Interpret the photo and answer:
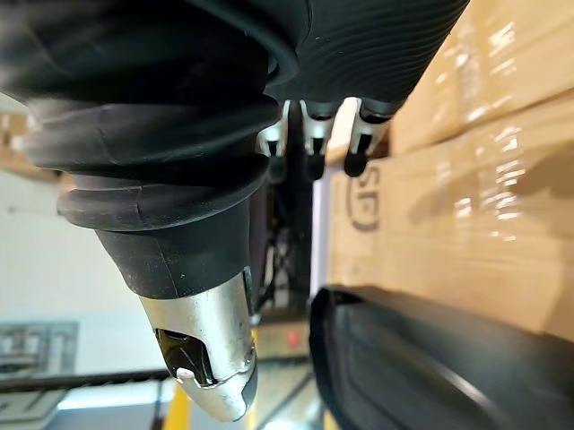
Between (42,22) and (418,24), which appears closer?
(42,22)

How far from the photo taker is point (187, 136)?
5.1 cm

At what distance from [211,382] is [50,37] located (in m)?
0.09

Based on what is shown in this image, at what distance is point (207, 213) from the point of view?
0.06 metres

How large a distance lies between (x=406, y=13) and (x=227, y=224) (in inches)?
2.61

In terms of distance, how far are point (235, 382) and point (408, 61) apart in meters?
0.11

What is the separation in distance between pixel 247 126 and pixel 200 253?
0.03 m

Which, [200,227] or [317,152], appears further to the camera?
[317,152]

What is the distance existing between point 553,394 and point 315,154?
16.7 centimetres

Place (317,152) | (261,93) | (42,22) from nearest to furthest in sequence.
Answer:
(42,22) < (261,93) < (317,152)

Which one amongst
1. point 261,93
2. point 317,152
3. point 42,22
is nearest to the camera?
point 42,22

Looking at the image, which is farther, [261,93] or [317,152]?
[317,152]

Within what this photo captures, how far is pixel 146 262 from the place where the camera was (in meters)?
0.07

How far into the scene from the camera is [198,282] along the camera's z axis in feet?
0.23

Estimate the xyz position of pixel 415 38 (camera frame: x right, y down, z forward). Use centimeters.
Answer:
(3.5, -4.9, 7.1)

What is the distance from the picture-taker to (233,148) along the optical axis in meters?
0.07

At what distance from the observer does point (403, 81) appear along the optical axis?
8.7 cm

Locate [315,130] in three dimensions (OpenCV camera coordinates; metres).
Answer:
(0.020, -0.055, 0.157)

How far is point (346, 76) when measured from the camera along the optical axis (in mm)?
85

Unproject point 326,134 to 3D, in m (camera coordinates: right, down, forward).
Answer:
(0.028, -0.054, 0.163)

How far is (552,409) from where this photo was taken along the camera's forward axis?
4.62 inches

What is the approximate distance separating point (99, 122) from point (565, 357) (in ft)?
0.66

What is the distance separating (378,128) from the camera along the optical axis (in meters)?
0.14
